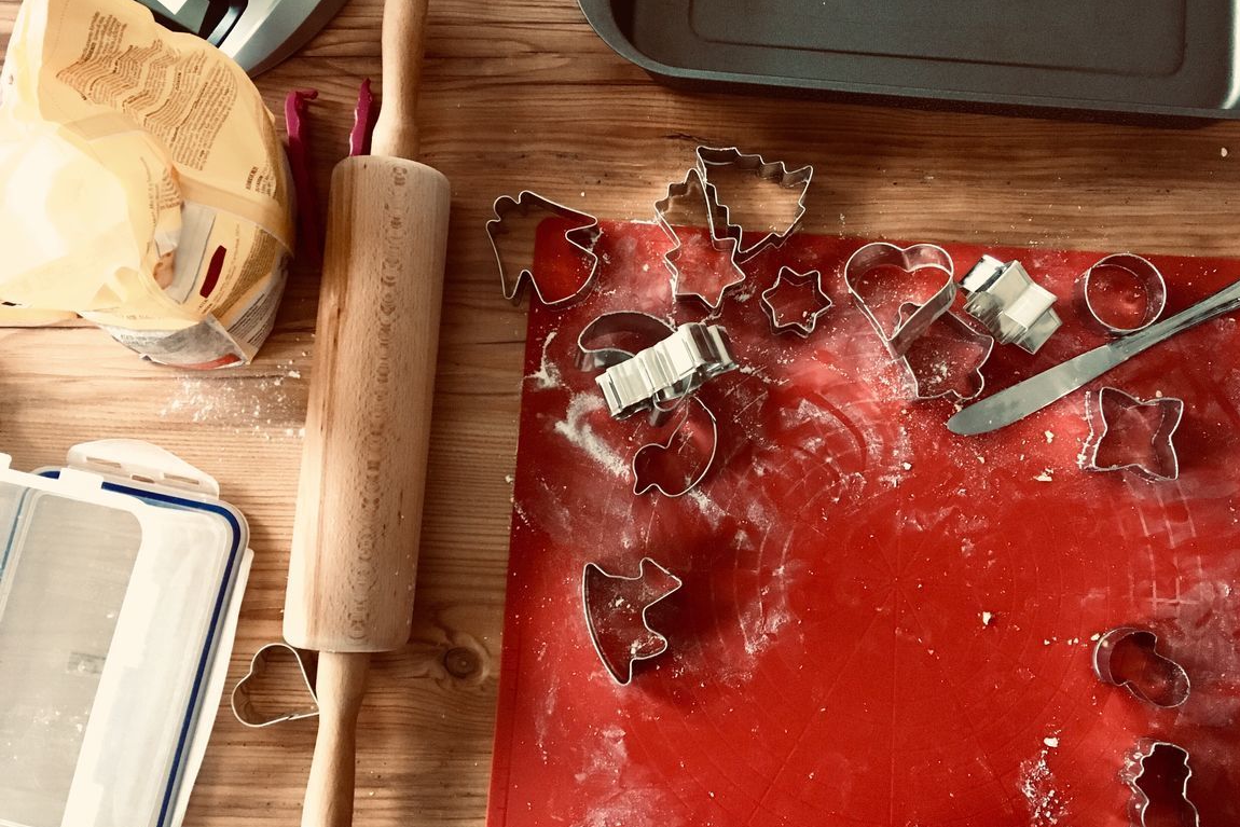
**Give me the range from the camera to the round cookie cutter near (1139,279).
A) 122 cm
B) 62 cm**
B) 62 cm

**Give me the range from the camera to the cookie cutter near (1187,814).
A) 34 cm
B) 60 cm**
B) 60 cm

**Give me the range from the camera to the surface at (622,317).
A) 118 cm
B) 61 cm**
B) 61 cm

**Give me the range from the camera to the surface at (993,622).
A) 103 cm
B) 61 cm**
B) 61 cm

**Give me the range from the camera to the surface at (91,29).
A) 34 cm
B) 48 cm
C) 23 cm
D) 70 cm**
B) 48 cm

